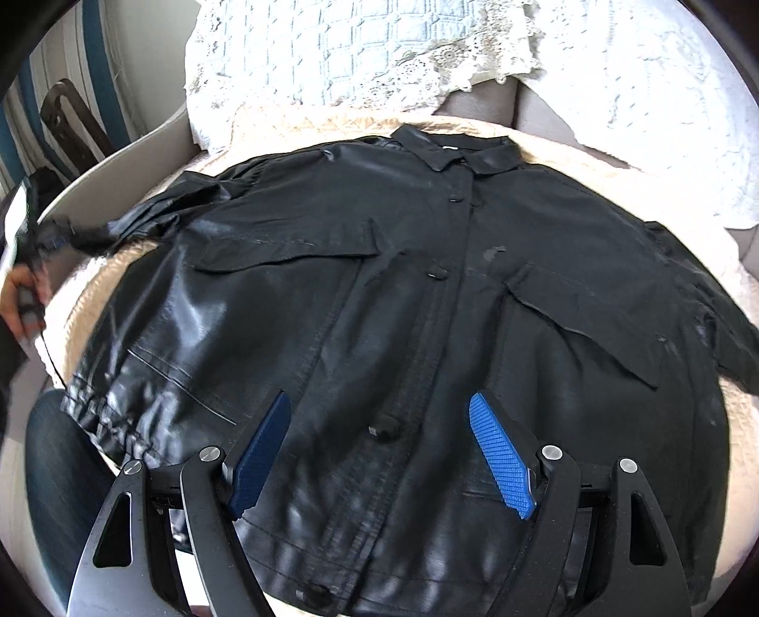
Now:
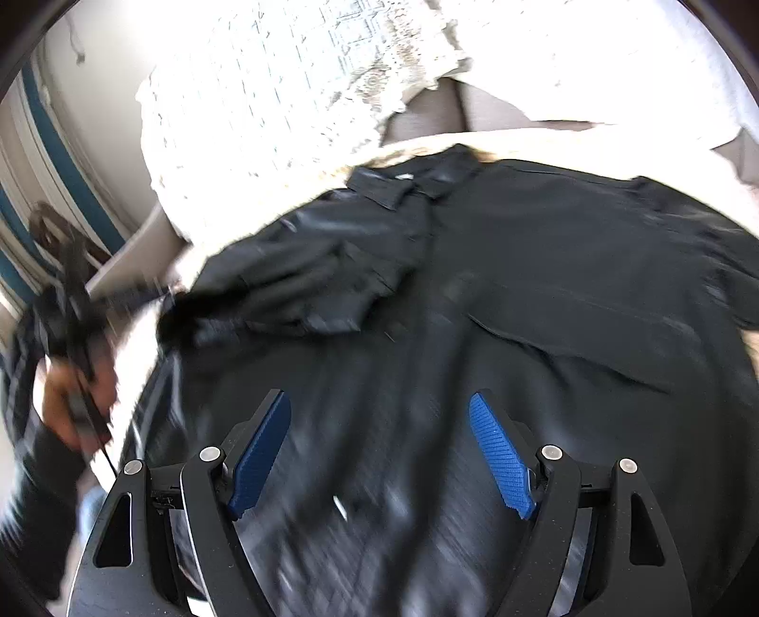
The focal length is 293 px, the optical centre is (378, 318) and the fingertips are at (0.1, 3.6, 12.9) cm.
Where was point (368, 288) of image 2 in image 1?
[406, 232]
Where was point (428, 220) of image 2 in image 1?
[471, 192]
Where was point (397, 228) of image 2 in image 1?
[441, 188]
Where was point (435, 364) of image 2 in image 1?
[469, 311]
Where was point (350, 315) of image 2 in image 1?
[385, 251]
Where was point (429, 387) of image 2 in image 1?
[467, 327]
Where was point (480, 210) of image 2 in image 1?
[517, 199]
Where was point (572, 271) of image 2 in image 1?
[590, 274]
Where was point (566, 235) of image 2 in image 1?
[588, 244]
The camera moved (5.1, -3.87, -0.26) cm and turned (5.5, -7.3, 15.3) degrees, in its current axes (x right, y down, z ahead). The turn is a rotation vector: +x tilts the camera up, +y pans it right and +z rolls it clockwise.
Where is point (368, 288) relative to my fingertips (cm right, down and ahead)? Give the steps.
Same point in image 1: (406, 232)
Lens distortion: small
With the camera's turn undone = (406, 232) rotated by (-5.5, 7.3, -15.3) degrees = (423, 251)
Parallax in x = 423 − 368 = 55 px
Pixels from centre = 423 − 378 = 45 px
Depth = (focal length × move right − pixels from centre × move ahead) ÷ parallax = (293 × 5.1 − 45 × (-0.26)) ÷ 55 = (1494.3 − (-11.7)) ÷ 55 = 1506 ÷ 55 = 27.4 cm
Right of the camera = (x − centre x) × depth ÷ focal length = (368 − 378) × 27.4 ÷ 293 = -0.9 cm
Down from the camera = (y − centre y) × depth ÷ focal length = (288 − 318) × 27.4 ÷ 293 = -2.8 cm
From the fingertips = (right, down, depth) − fingertips = (-0.9, -2.8, 27.4) − (0.1, 3.6, 12.9) = (-1.0, -6.4, 14.5) cm
Between the fingers? no
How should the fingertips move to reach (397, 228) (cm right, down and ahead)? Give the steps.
Same point in image 1: (441, 188)
Lens distortion: small
With the camera's turn undone = (441, 188) rotated by (-5.5, 7.3, -15.3) degrees = (445, 200)
Parallax in x = 445 − 397 = 48 px
Pixels from centre = 445 − 378 = 67 px
Depth = (focal length × move right − pixels from centre × move ahead) ÷ parallax = (293 × 5.1 − 67 × (-0.26)) ÷ 48 = (1494.3 − (-17.42)) ÷ 48 = 1511.72 ÷ 48 = 31.5 cm
Right of the camera ≈ 2.1 cm
Down from the camera ≈ -10.0 cm
From the fingertips = (right, down, depth) − fingertips = (2.1, -10.0, 31.5) − (0.1, 3.6, 12.9) = (2.0, -13.6, 18.6) cm
Between the fingers? no
